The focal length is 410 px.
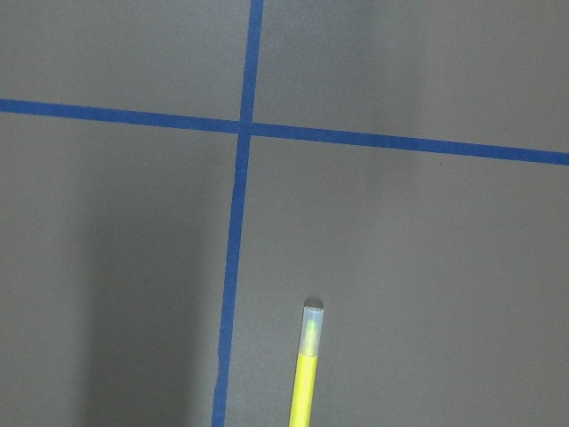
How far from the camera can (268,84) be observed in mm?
325

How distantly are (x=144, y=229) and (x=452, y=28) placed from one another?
295mm

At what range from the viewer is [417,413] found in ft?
1.092

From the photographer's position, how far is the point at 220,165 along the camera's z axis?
32.4 centimetres

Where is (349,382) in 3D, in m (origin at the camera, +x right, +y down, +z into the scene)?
(0.052, 0.138, 0.330)

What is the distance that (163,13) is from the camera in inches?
12.65

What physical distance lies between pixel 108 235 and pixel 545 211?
0.352 metres

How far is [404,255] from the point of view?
0.331 m

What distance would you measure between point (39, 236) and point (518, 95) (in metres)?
0.399

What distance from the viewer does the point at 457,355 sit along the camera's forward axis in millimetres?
334

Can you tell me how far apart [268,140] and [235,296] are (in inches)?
5.01

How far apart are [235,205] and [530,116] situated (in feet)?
0.823

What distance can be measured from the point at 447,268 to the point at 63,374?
317 mm

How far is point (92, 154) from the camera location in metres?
0.320

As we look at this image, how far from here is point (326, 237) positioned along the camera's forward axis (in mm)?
328

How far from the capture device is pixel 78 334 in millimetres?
321

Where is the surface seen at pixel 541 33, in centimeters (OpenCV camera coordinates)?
(21.0, -14.6, 33.4)

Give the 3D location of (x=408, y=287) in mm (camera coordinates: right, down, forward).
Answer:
(100, 61, 332)
